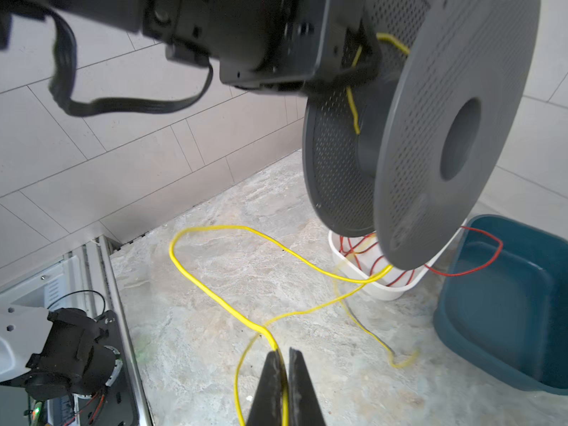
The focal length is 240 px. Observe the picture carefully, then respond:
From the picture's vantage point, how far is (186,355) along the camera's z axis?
38.6 cm

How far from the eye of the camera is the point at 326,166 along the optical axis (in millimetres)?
189

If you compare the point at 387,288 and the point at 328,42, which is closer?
the point at 328,42

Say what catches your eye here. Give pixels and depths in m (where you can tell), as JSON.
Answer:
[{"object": "yellow cable", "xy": [214, 296]}, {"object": "blue tub", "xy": [511, 313], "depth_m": 0.371}, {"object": "red wire", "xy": [458, 274]}]

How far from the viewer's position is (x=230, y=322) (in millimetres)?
412

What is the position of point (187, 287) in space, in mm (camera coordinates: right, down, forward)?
(-190, 139, 467)

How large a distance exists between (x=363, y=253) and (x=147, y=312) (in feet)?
1.39

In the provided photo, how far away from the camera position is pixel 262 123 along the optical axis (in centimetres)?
68.1

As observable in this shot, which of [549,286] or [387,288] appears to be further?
[549,286]

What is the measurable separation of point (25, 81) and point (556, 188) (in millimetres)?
909

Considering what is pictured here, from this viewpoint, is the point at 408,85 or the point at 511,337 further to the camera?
the point at 511,337

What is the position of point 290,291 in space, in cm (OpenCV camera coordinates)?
(1.1, 13.8, 43.8)

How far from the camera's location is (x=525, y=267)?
415 millimetres

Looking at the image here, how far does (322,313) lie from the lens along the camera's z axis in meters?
0.40

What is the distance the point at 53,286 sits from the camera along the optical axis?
496mm

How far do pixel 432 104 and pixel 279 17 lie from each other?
9.1 centimetres

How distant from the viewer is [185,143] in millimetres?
588

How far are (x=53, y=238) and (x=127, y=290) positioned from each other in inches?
8.46
